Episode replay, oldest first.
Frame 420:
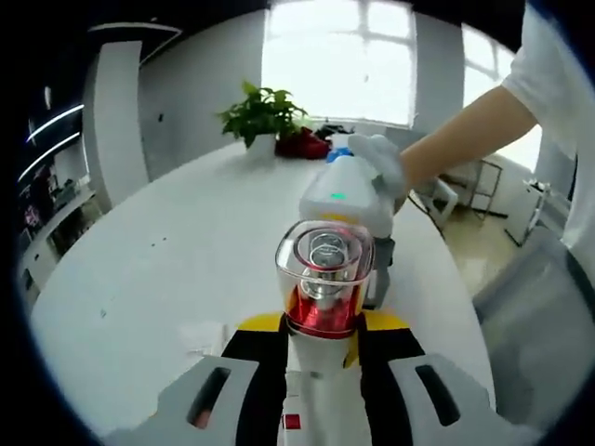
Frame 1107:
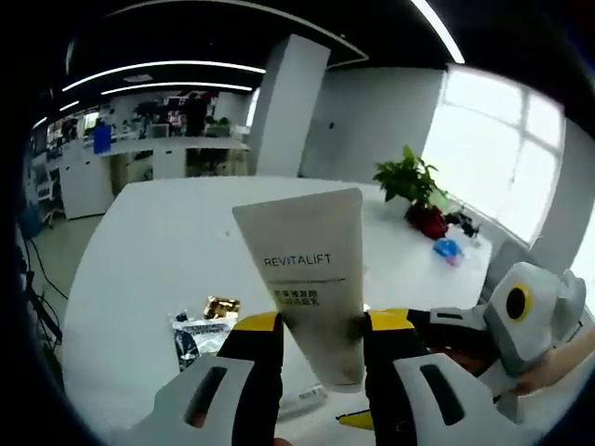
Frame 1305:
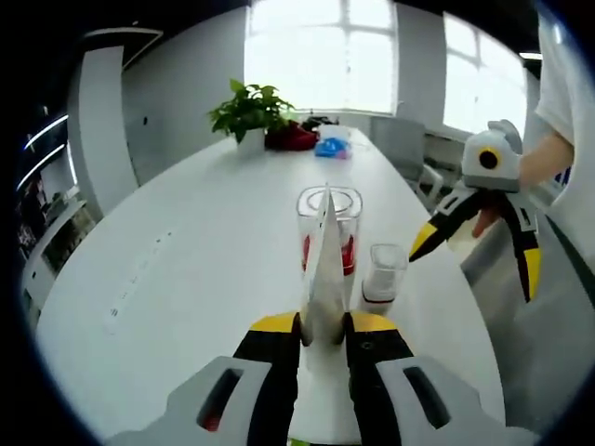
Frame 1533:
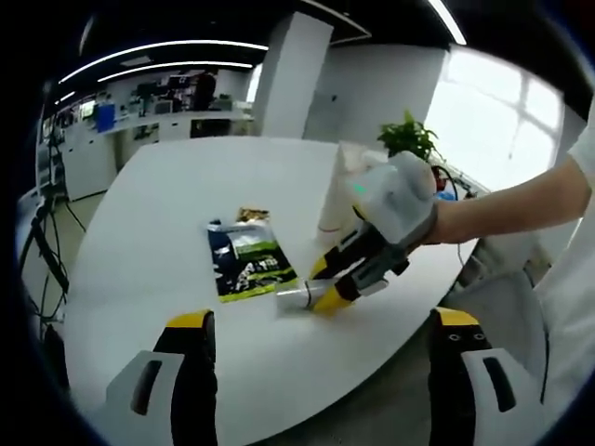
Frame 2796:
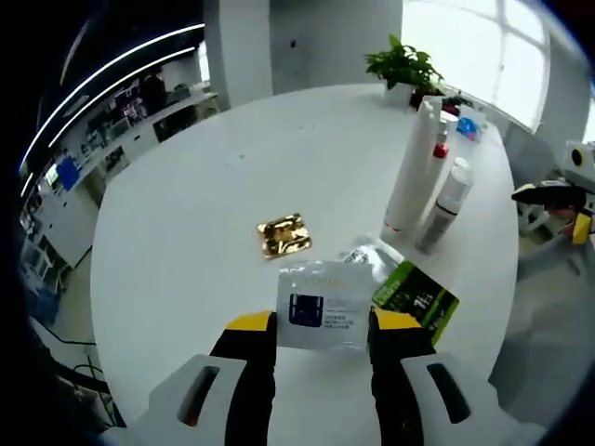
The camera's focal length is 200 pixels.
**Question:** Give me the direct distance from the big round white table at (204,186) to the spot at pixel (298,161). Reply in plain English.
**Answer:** Roughly 20.2 cm.

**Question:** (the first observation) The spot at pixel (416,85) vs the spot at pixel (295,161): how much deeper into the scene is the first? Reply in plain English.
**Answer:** 64.1 cm.

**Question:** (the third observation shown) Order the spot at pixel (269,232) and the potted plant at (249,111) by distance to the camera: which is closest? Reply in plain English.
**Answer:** The spot at pixel (269,232) is in front.

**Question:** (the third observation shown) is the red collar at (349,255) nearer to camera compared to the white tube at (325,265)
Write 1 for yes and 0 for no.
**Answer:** 0

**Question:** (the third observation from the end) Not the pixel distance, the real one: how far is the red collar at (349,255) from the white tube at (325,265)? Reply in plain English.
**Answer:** About 5.4 cm apart.

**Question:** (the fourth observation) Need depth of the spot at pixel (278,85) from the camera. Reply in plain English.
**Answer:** It's about 209.4 cm away.

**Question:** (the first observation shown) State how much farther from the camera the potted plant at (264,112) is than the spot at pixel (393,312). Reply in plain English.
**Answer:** By about 46.5 cm.

